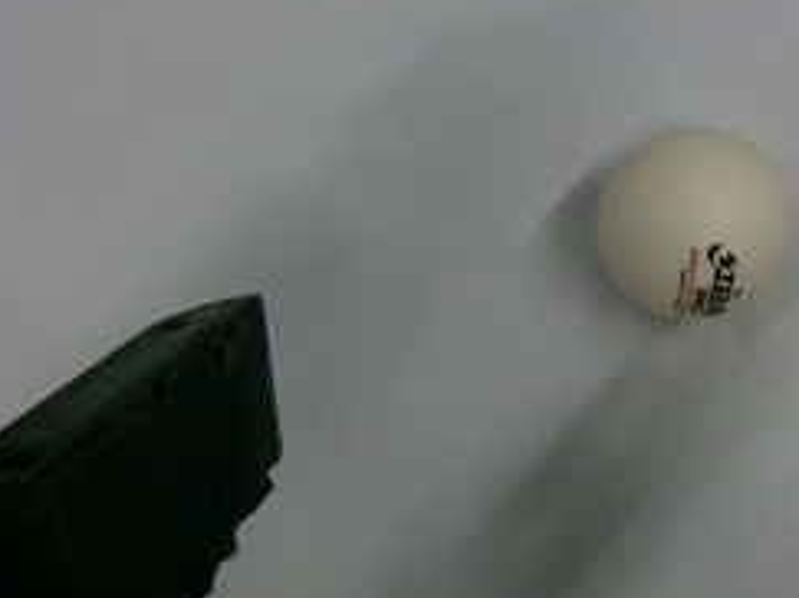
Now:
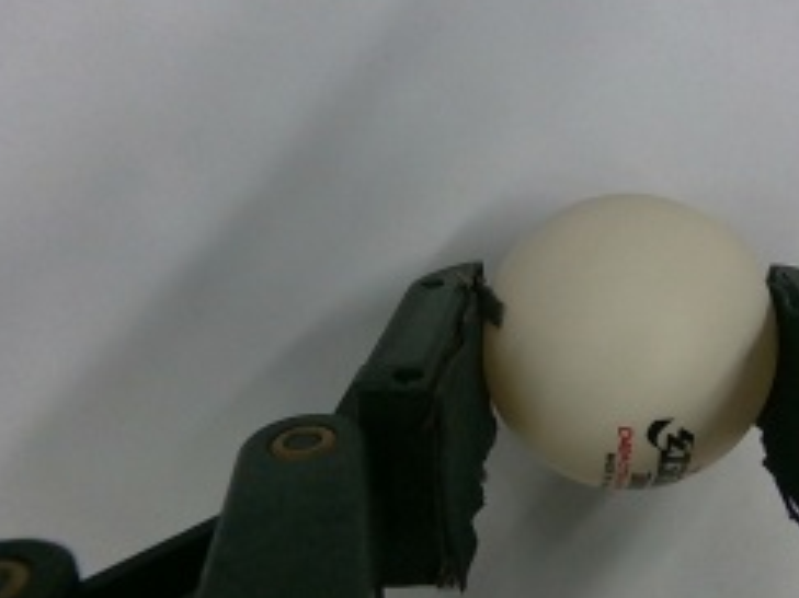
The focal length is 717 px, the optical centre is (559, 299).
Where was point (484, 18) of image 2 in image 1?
[573, 40]
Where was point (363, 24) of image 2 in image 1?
[488, 44]
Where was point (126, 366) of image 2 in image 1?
[313, 271]
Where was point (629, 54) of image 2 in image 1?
[675, 64]
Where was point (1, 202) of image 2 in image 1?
[238, 158]
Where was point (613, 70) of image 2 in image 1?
[663, 75]
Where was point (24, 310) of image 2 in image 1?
[247, 231]
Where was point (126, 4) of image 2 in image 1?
[330, 31]
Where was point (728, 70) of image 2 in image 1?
[747, 76]
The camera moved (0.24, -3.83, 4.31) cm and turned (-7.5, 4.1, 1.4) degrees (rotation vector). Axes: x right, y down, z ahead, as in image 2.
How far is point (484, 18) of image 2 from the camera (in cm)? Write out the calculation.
In image 1: (573, 40)
Lens distortion: small
Without the rotation = (573, 40) rotated by (7.5, -4.1, -1.4) degrees = (513, -72)
Parallax in y = -72 - 18 = -90 px
Pixels from centre = -72 - 299 = -371 px
Depth = (focal length * move down - pixels from centre * move ahead) / parallax = (717 * (-3.83) - (-371) * 4.31) / (-90) = (-2746.11 - (-1599.01)) / (-90) = -1147.1 / (-90) = 12.7 cm
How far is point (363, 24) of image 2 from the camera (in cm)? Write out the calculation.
In image 1: (488, 44)
Lens distortion: small
Without the rotation = (488, 44) rotated by (7.5, -4.1, -1.4) degrees = (422, -68)
Parallax in y = -68 - 24 = -92 px
Pixels from centre = -68 - 299 = -367 px
Depth = (focal length * move down - pixels from centre * move ahead) / parallax = (717 * (-3.83) - (-367) * 4.31) / (-92) = (-2746.11 - (-1581.77)) / (-92) = -1164.34 / (-92) = 12.7 cm
